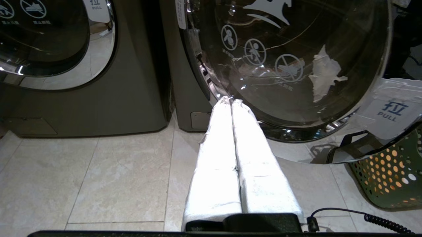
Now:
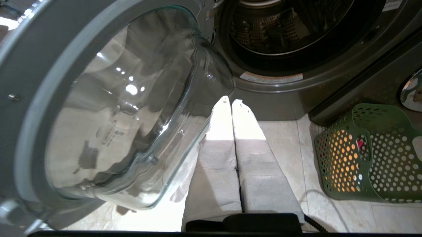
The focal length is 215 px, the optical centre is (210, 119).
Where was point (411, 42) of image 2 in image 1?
out of view
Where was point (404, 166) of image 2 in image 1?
out of view
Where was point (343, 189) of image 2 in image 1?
[390, 189]
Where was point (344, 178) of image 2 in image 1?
[387, 172]
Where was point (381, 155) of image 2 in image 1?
out of view
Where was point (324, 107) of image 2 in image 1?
hidden
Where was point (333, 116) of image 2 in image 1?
hidden
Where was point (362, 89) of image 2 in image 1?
hidden
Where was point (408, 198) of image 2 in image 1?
out of view
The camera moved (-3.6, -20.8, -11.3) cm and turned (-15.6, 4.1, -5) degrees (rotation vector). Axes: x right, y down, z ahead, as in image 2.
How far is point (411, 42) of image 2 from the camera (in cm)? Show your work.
Match in image 1: out of view, so can't triangulate
Estimated depth: about 61.8 cm
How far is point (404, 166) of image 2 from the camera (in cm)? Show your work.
Match in image 1: out of view, so can't triangulate
Estimated depth: about 82.8 cm
